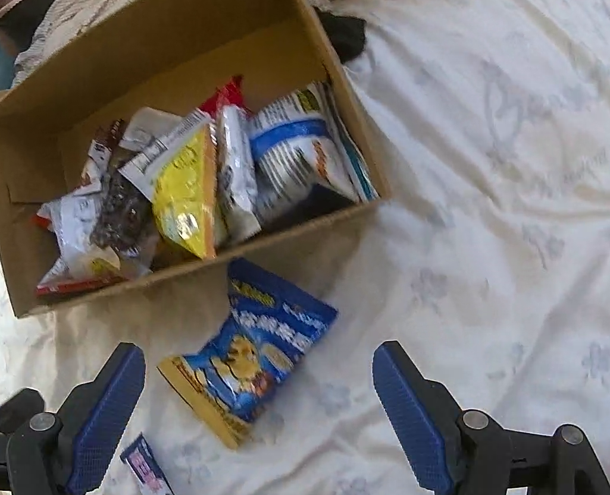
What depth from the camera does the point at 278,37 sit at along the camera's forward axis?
0.897 ft

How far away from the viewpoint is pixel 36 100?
0.765 ft

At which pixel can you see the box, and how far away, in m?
(178,16), 0.220 m

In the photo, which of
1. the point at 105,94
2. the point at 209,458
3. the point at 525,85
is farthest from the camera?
the point at 105,94

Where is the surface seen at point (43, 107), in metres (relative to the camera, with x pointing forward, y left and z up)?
(0.249, 0.230, 0.129)

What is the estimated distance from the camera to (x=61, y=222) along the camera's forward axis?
236 millimetres

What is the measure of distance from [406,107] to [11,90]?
327 mm

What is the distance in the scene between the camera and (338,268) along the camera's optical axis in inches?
9.85

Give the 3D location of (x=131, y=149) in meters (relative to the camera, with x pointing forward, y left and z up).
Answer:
(0.278, 0.146, 0.085)

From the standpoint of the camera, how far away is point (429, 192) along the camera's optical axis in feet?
0.81

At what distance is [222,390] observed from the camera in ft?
0.69

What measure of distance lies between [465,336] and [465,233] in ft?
0.22

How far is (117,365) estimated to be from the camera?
0.09m

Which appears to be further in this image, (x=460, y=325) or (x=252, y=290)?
(x=252, y=290)

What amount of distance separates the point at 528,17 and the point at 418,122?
8.10 inches

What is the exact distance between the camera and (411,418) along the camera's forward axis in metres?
0.08

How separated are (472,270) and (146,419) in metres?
0.26

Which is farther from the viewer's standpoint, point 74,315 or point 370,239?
point 74,315
